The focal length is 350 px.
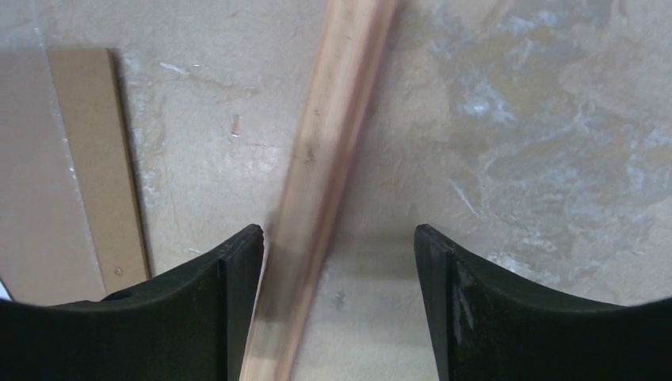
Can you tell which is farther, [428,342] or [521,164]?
[428,342]

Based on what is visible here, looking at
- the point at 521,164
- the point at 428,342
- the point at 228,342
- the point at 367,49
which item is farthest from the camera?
the point at 428,342

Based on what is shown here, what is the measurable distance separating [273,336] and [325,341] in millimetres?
32

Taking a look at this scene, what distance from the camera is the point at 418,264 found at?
141 millimetres

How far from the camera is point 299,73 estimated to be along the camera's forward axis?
14.3 centimetres

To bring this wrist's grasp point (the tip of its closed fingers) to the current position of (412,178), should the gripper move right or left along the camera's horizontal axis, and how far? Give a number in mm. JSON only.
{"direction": "right", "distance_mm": 32}

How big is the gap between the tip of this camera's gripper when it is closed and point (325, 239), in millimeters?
8

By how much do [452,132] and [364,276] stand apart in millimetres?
74

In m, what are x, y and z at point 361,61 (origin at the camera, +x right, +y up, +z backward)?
(0.007, 0.047, -0.121)

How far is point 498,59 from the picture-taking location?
135mm

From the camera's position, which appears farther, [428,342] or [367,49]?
[428,342]

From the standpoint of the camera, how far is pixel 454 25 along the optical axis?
0.134 m

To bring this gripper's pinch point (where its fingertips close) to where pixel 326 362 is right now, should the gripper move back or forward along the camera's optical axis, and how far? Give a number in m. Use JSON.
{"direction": "forward", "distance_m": 0.021}

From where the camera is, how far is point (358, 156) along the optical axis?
148mm

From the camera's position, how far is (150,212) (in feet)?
0.529

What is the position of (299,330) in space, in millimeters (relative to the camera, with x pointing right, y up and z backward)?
(-20, -63, -163)

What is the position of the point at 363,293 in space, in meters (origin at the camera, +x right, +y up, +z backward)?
(0.010, -0.045, -0.161)

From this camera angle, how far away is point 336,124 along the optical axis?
12.5 cm

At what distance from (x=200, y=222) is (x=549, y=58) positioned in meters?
0.164

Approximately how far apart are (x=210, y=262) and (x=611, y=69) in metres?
0.162

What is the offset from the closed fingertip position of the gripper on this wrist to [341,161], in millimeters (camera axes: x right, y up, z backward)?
(1, 29, 12)

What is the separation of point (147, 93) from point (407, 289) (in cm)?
14.6

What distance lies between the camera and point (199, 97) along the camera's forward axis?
0.487ft

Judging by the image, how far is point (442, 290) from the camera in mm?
108

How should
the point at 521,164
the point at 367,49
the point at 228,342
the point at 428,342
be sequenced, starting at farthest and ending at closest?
the point at 428,342 > the point at 521,164 > the point at 367,49 > the point at 228,342

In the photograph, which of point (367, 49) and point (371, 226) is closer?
point (367, 49)

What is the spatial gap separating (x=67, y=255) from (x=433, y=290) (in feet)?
0.566
